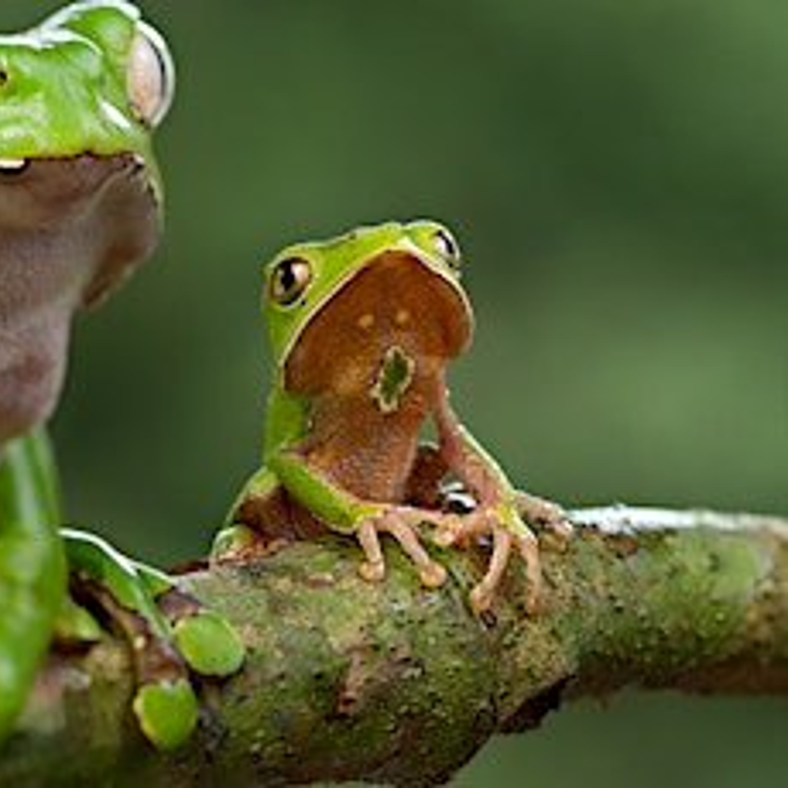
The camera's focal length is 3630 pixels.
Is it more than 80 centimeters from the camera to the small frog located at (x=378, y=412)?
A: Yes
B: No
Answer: B
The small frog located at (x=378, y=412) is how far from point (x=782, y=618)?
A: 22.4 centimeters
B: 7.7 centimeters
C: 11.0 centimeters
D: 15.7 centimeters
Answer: B
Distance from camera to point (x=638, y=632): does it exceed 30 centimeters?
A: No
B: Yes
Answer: B
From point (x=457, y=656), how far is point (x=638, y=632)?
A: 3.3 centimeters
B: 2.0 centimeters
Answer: A
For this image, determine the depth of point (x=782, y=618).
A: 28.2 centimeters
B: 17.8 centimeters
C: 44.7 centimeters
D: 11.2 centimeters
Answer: C
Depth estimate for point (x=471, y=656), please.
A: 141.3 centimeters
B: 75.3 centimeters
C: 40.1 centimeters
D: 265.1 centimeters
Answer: C
